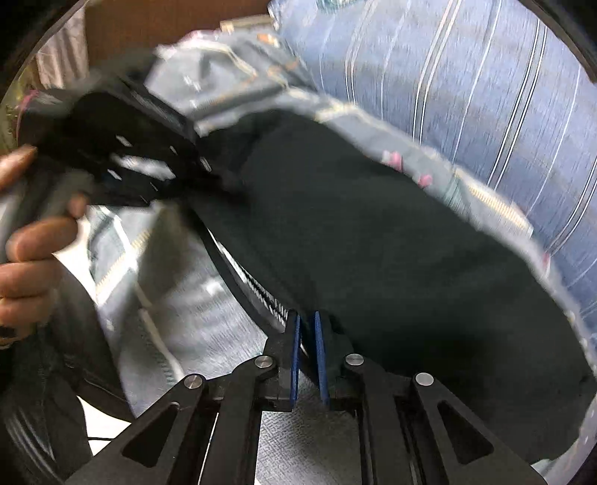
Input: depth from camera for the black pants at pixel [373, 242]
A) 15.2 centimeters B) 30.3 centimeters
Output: A
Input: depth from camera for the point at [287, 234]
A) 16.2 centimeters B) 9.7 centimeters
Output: A
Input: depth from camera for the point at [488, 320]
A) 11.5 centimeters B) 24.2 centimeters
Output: A
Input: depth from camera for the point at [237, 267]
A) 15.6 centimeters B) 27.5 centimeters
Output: A
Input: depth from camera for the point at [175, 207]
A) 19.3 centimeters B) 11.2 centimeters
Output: A
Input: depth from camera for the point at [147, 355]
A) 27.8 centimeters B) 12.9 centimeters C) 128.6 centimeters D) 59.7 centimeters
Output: B
